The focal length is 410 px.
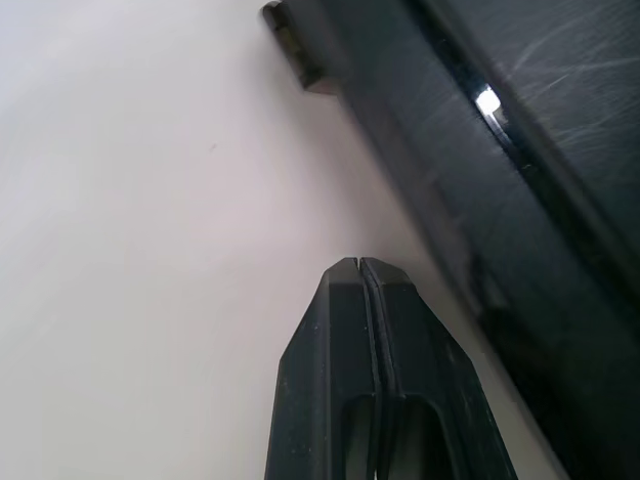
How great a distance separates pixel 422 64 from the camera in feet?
0.24

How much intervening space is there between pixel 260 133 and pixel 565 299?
8.1 centimetres

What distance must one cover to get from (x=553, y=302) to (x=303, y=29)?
7.3cm

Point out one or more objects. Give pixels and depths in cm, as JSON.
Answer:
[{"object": "bit case", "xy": [525, 146], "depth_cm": 6.6}]

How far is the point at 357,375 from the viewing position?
0.06 metres

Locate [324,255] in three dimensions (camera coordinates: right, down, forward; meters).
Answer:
(0.001, 0.004, 0.100)

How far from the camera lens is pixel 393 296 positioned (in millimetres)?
73

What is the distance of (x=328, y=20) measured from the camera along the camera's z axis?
81 mm

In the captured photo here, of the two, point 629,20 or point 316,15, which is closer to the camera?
point 629,20

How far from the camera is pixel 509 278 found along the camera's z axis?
6.5 cm

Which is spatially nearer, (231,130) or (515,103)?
(515,103)

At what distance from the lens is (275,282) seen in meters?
0.10

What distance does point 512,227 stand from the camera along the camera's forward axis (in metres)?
0.07

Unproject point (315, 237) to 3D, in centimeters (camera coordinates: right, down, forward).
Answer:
(-0.1, -0.1, 10.1)

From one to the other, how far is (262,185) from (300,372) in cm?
5.7

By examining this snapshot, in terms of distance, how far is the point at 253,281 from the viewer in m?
0.10

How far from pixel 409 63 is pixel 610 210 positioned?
0.136 feet
